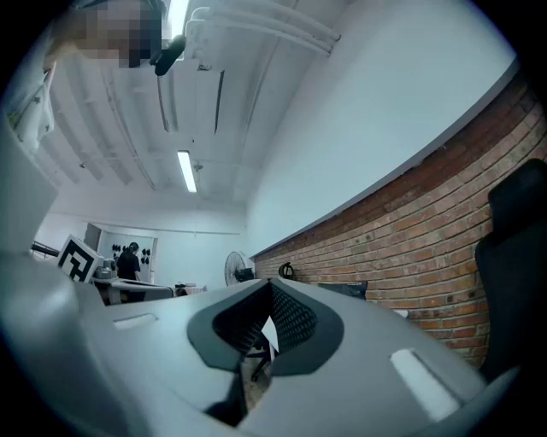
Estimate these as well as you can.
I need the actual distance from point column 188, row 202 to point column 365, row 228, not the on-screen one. 3.90 meters.
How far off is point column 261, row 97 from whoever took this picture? 1.37 meters.
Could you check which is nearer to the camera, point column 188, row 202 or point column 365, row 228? Point column 365, row 228.
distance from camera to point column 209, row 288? 2.66 meters.
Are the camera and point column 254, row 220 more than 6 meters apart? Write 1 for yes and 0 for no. 0
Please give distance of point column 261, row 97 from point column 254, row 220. 2.19 meters.
